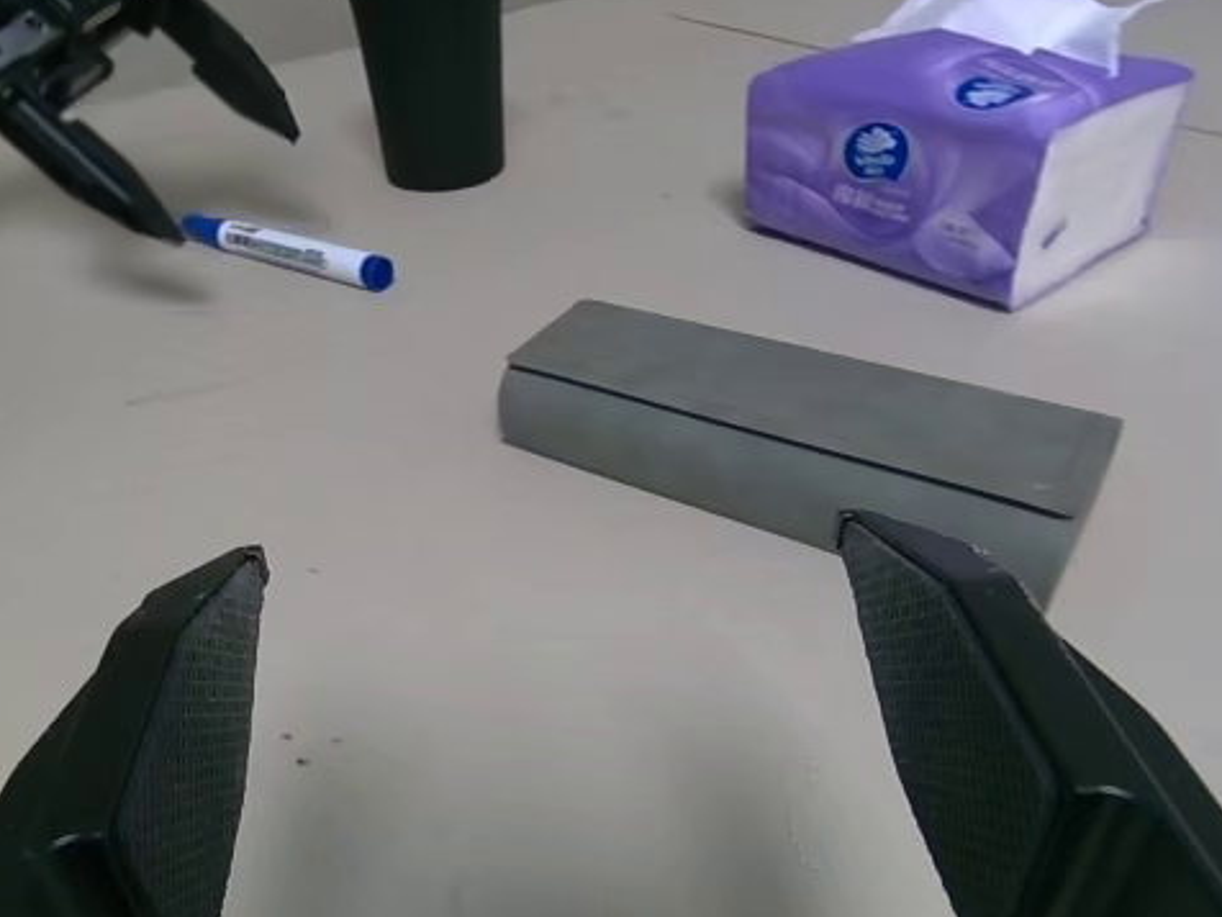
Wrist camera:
To pick up the purple tissue box, how wide is it across in cm?
8.5

Let me know the length of the purple tissue box. Give it in cm.
14.5

The purple tissue box is how far from the camera in cm?
32.9

